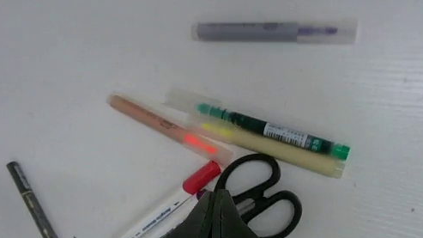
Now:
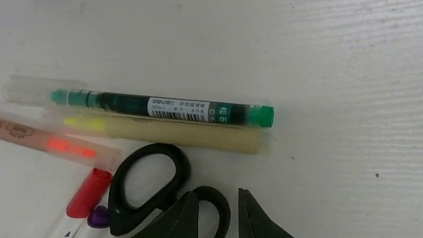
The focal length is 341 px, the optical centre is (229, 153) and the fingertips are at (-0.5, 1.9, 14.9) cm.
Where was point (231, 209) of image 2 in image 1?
[302, 210]
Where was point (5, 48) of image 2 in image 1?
[173, 69]
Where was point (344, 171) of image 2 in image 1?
[389, 202]
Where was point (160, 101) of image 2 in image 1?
[273, 126]
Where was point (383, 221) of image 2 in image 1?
out of view
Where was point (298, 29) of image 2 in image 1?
[378, 101]
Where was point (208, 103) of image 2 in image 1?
[307, 135]
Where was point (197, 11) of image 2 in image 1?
[313, 75]
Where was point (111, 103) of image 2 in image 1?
[239, 120]
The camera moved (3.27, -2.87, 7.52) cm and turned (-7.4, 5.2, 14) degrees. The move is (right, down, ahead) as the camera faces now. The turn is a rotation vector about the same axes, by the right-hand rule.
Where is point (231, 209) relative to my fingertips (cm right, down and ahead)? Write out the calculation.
Match in image 1: (302, 210)
Lens distortion: small
Corrected for the turn = (302, 210) rotated by (7.4, -5.2, -14) degrees = (276, 150)
Parallax in y = 150 − 209 = -59 px
Pixels from centre = 150 − 153 = -3 px
Depth = (focal length × move down − pixels from centre × move ahead) ÷ parallax = (341 × (-2.87) − (-3) × 7.52) ÷ (-59) = (-978.67 − (-22.56)) ÷ (-59) = -956.11 ÷ (-59) = 16.2 cm
Right of the camera = (x − centre x) × depth ÷ focal length = (231 − 229) × 16.2 ÷ 341 = 0.1 cm
Down from the camera = (y − centre y) × depth ÷ focal length = (209 − 153) × 16.2 ÷ 341 = 2.7 cm
From the fingertips = (right, down, depth) − fingertips = (0.1, 2.7, 16.2) − (-0.5, 1.9, 14.9) = (0.6, 0.8, 1.3) cm
Between the fingers? maybe
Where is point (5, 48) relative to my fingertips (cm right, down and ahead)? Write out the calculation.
Match in image 1: (173, 69)
Lens distortion: small
Corrected for the turn = (173, 69) rotated by (7.4, -5.2, -14) degrees = (112, 40)
Parallax in x = 112 − 5 = 107 px
Pixels from centre = 112 − 229 = -117 px
Depth = (focal length × move right − pixels from centre × move ahead) ÷ parallax = (341 × 3.27 − (-117) × 7.52) ÷ 107 = (1115.07 − (-879.84)) ÷ 107 = 1994.91 ÷ 107 = 18.6 cm
Right of the camera ≈ -12.4 cm
Down from the camera ≈ -5.9 cm
From the fingertips = (right, down, depth) − fingertips = (-12.4, -5.9, 18.6) − (-0.5, 1.9, 14.9) = (-11.9, -7.8, 3.7) cm
Between the fingers? no
